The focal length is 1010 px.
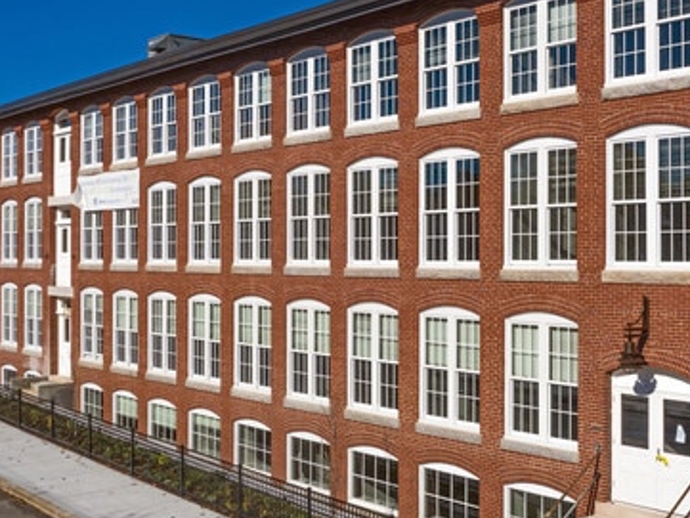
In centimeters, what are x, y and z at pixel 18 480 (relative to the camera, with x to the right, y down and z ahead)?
(-855, 580, 2668)

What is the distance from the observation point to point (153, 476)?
87.9 feet

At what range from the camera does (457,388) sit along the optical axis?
22.0m

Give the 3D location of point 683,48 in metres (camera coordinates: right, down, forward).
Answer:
(6.00, -3.73, 17.77)

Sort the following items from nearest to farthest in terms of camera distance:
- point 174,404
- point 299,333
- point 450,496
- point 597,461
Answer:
point 597,461 < point 450,496 < point 299,333 < point 174,404

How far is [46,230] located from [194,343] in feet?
40.2

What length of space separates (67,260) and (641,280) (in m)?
26.7

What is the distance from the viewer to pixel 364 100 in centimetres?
2447

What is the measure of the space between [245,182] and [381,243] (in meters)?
6.19

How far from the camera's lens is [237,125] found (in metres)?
28.9

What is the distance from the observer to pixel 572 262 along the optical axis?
64.4 feet

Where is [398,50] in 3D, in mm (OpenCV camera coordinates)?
(1238, -4805, 23314)

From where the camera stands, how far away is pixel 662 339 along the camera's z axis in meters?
17.8

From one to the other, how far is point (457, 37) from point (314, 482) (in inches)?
460

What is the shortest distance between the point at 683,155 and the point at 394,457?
9.85 metres

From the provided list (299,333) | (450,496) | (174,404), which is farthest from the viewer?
(174,404)

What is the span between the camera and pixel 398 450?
23.2m

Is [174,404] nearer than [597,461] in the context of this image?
No

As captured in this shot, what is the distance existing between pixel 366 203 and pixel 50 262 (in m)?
19.8

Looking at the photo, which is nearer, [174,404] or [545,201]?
[545,201]

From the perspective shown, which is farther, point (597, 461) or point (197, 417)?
point (197, 417)

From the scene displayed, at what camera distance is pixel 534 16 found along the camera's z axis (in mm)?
20362

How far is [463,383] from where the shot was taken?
71.8 feet
